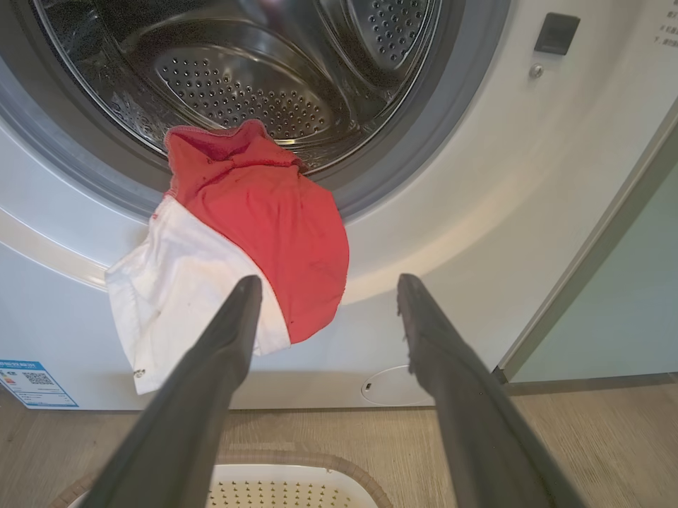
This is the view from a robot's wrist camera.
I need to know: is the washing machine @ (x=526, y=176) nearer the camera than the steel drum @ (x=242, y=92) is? yes
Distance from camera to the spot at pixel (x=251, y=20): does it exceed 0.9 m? no
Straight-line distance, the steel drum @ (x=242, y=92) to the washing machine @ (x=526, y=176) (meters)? 0.451
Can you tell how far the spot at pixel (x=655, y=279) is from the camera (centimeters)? 34.7
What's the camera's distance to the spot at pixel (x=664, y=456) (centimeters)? 49.8
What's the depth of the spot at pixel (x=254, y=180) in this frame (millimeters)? 257
